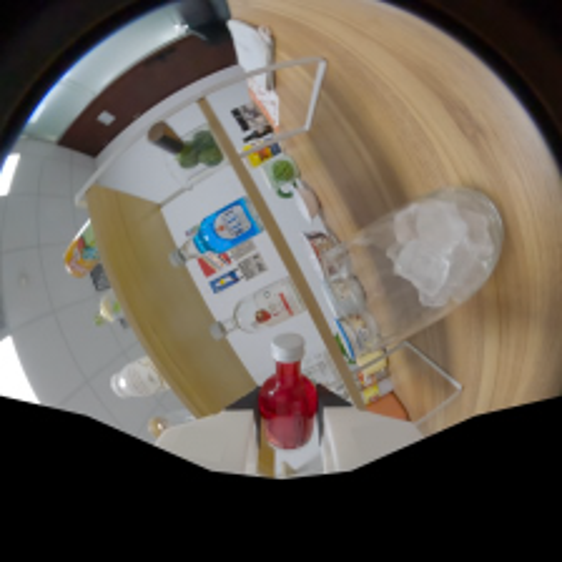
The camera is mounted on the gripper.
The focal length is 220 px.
Q1. I want to know how far the red bottle at (289, 405) is from the camera. Use centimetres.
A1. Around 10.8 centimetres.

Q2. I want to know how far the point at (264, 342) is from the camera. Use centimetres.
A2. Around 212.5 centimetres.

Q3. I want to know how far the point at (186, 119) is from the camera. Use centimetres.
A3. Around 175.3 centimetres.

Q4. I want to know how far the point at (196, 385) is from the camera. Use centimetres.
A4. Around 23.0 centimetres.

Q5. I want to know how far the point at (349, 164) is from the camera. Use centimetres.
A5. Around 28.6 centimetres.

